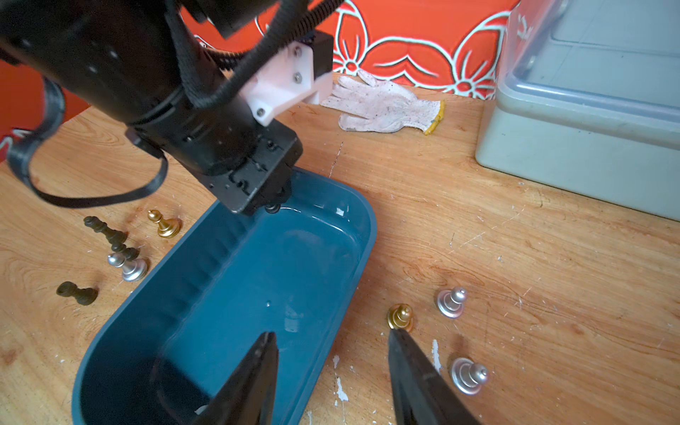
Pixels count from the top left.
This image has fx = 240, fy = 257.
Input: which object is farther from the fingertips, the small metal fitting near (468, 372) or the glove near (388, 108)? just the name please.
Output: the glove
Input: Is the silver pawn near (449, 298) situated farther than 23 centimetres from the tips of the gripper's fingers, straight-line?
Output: no
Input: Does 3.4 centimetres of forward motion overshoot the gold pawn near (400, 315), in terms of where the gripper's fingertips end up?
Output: no
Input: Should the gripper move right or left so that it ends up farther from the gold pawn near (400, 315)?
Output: left
